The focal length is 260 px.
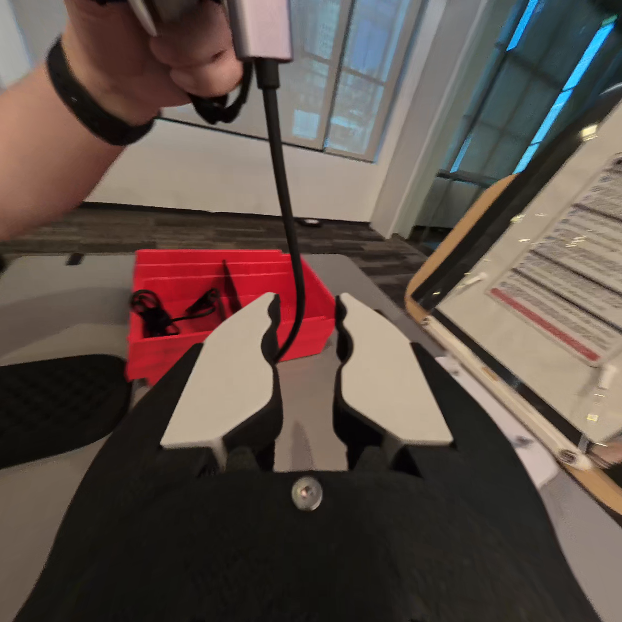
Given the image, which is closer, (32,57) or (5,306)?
(5,306)

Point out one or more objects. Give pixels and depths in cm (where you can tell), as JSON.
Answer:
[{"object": "red bin", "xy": [175, 356]}, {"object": "framed sign", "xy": [538, 302], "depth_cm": 29.2}, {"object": "grey hub", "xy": [262, 30], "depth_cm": 6.6}]

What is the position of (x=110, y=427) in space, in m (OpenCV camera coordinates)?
(-0.230, 0.134, 0.299)

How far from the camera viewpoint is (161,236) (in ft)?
7.019

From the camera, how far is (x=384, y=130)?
2959 millimetres

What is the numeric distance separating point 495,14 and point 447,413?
3.920 meters

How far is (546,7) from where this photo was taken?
2906 millimetres

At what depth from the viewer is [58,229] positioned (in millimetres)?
1888

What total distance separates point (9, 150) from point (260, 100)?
9.120 ft

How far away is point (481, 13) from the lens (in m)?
2.343

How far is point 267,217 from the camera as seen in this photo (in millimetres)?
3010

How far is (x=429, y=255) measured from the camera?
3.237m

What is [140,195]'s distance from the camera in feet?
7.674

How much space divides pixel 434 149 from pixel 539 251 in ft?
11.279

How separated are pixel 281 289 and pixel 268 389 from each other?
1.651 ft

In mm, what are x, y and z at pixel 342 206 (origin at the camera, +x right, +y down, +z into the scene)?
(393, -1318, 3282)

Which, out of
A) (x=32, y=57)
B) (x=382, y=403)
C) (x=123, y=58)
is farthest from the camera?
(x=32, y=57)

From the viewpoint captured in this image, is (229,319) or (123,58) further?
(123,58)
